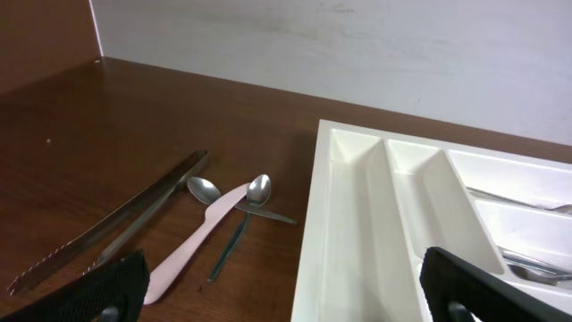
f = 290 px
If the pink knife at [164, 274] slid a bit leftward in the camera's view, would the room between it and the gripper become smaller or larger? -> Larger
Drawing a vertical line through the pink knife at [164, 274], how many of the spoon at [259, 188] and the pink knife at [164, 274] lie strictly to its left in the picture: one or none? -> None
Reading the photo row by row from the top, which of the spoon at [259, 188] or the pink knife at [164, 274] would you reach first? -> The spoon
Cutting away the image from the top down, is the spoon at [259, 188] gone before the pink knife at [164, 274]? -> Yes
